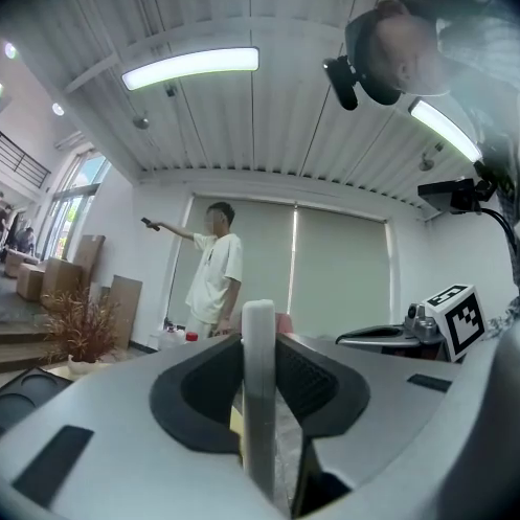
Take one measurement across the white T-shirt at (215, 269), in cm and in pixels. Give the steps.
True size ≈ 61.1 cm
Edge pixels: (210, 322), (219, 239)
Apparent size = √((219 - 210)² + (322 - 239)²) = 83 px
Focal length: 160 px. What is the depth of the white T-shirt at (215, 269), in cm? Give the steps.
Distance = focal length × true size / apparent size = 160 × 61.1 / 83 = 117.8 cm
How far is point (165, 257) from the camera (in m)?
2.082
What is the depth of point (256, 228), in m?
2.390
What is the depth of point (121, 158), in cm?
178.8
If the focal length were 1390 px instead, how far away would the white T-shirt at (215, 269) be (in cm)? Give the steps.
Distance = focal length × true size / apparent size = 1390 × 61.1 / 83 = 1023.2 cm
